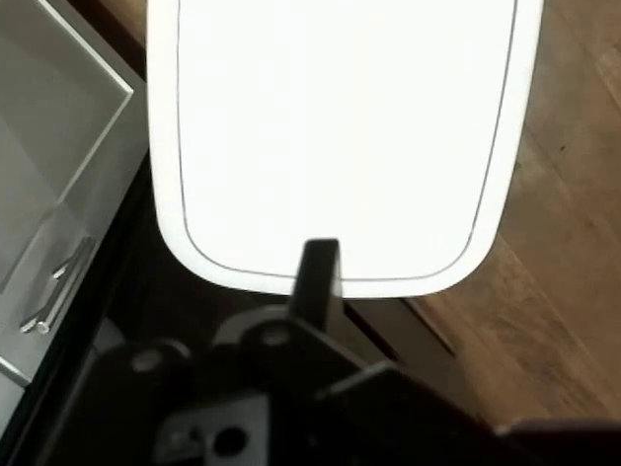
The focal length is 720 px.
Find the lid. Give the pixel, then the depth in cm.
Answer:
[348, 96], 59.2 cm

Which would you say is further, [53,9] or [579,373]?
[579,373]

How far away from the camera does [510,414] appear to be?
1582 millimetres

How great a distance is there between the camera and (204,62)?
581 mm

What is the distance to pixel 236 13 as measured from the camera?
0.56 meters

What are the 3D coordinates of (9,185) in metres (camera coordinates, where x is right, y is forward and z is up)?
(-0.270, 0.699, 0.045)

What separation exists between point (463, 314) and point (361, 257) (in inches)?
32.34

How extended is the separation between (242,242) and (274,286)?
0.06 metres

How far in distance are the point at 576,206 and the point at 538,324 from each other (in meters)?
0.28

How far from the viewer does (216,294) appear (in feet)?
2.67

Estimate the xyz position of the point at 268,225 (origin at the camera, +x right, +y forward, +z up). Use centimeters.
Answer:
(-3.7, 65.8, 0.7)

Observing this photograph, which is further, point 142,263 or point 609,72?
point 609,72

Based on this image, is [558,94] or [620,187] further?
[620,187]

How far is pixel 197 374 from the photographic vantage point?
11.7cm

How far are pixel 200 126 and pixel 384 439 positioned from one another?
21.49 inches

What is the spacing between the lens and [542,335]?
1469 millimetres

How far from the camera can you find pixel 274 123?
1.989 feet

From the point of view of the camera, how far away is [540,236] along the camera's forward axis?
1.35m
